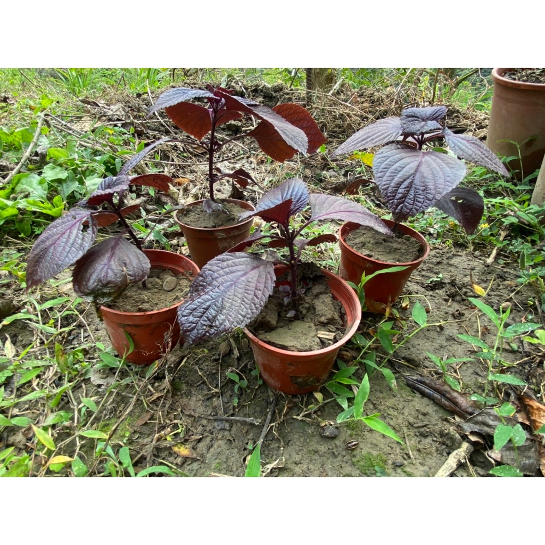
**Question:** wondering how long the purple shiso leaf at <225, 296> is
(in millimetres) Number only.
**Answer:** 111

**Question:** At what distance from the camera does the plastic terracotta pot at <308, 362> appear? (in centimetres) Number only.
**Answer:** 49.6

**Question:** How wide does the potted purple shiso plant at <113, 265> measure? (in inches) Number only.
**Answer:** 7.5

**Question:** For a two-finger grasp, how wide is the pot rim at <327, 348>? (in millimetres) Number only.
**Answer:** 105

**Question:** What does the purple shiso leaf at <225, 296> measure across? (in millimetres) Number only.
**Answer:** 70

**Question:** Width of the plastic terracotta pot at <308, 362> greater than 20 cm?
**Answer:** nope

